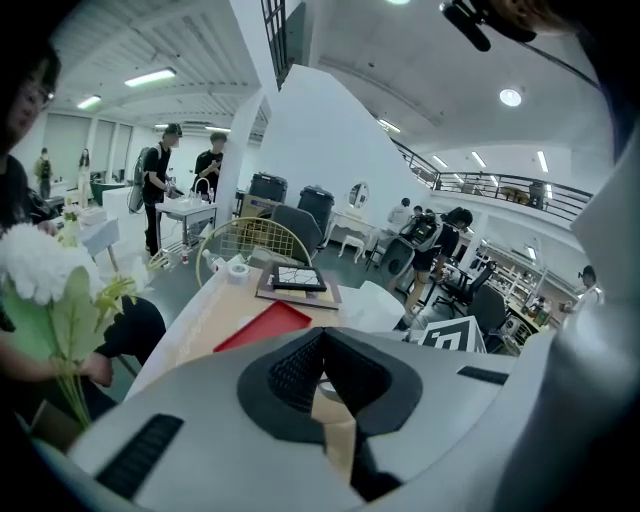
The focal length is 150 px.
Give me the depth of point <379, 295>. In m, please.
about 0.378 m
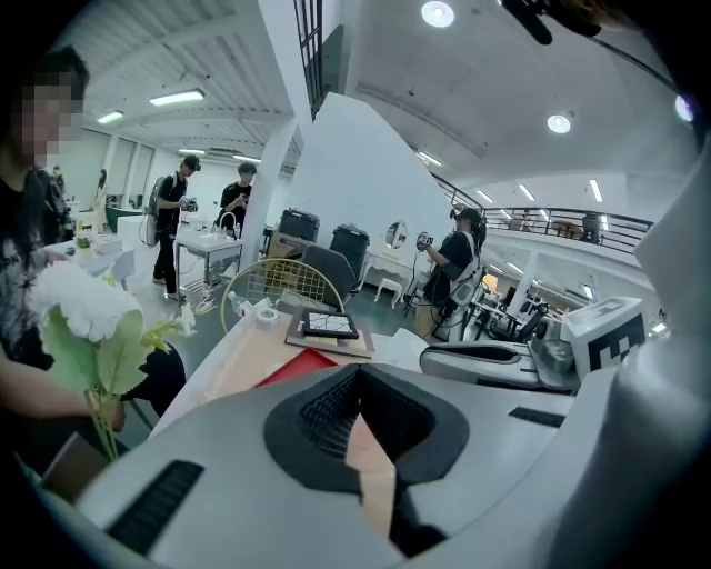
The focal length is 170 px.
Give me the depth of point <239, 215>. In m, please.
about 1.925 m
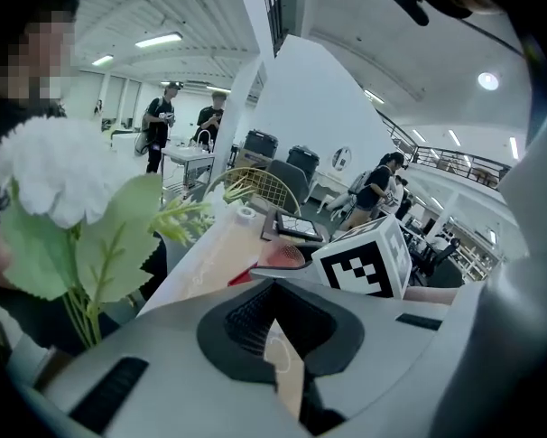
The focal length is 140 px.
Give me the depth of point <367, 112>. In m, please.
about 2.196 m
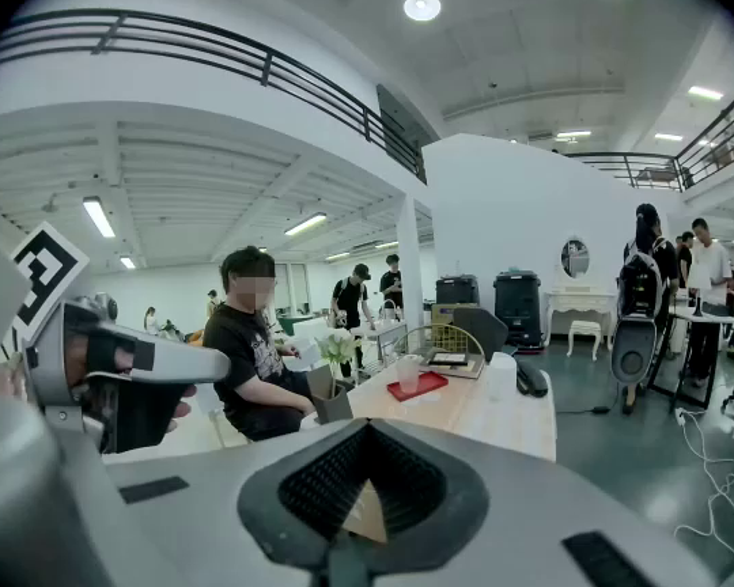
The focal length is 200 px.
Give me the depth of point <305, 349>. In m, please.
about 2.110 m
